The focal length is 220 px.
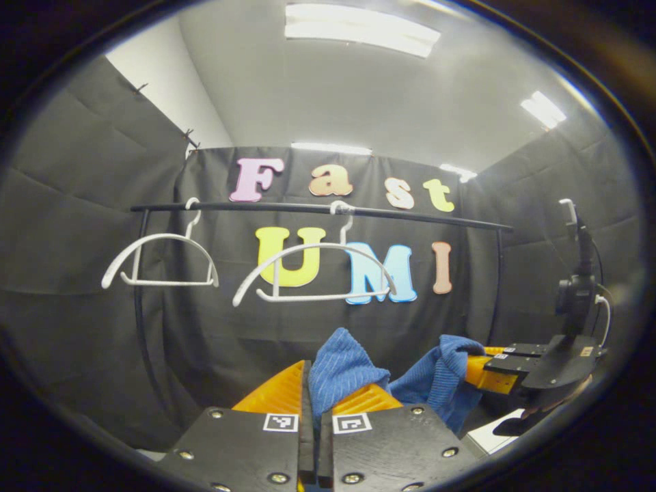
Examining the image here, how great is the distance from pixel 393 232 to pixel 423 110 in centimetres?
186.8

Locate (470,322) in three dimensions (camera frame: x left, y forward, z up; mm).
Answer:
(-668, 797, -395)

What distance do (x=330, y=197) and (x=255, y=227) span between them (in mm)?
428

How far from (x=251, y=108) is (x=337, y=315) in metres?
2.55

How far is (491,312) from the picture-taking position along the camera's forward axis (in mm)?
796

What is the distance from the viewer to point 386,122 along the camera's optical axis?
2.07m

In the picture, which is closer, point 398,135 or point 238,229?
point 238,229

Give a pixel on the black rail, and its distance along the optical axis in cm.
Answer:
(318, 208), 40.9 cm

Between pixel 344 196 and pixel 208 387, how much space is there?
4.327 feet

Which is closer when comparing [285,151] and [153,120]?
[153,120]

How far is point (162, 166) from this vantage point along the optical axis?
886mm

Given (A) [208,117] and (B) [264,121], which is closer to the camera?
(A) [208,117]

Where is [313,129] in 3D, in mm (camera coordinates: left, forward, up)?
(145, 2366, 1648)

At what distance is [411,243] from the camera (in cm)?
97.1

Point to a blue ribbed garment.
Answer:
(345, 365)

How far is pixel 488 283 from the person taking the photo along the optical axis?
0.84 m

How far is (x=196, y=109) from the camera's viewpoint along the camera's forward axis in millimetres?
1407

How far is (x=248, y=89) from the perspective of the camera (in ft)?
5.32

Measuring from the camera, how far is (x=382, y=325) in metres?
0.84
